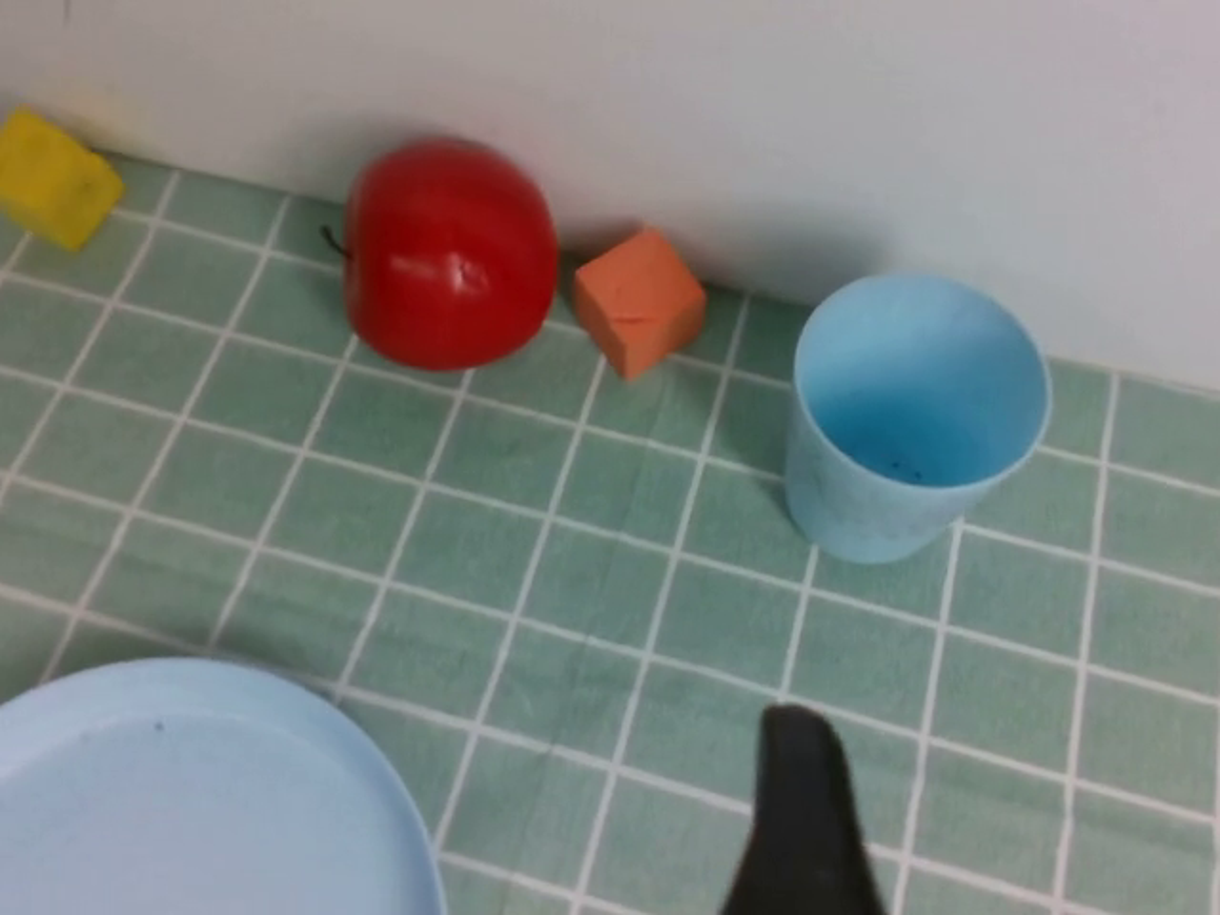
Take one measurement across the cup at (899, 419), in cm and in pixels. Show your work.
Physical span ≈ 7.4 cm
Edges: (792, 409), (1041, 433)
Apparent span = √((1041 - 792)² + (433 - 409)²) = 250 px
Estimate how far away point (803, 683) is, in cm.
42.1
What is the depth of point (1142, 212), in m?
0.394
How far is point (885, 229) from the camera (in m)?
0.440
